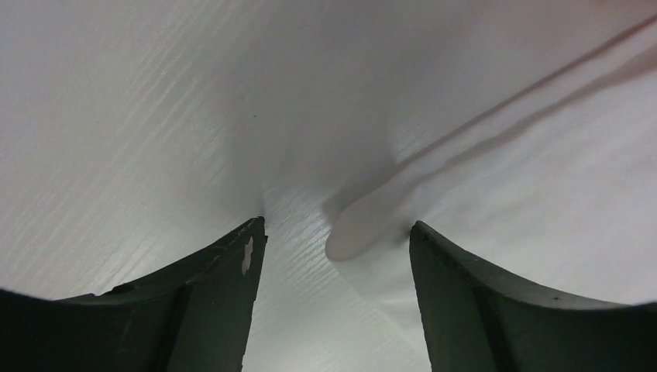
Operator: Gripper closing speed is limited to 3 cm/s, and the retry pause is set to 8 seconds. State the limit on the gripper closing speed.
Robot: 3 cm/s
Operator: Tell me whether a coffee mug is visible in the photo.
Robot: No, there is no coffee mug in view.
Operator: Estimate depth: the spot at pixel (465, 155). In metres, please. Number only.
Robot: 0.145
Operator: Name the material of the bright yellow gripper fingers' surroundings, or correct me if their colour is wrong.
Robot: The gripper fingers are black, not yellow.
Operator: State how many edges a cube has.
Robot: 12 edges
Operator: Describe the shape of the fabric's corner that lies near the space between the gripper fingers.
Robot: It is a rounded, blunt point.
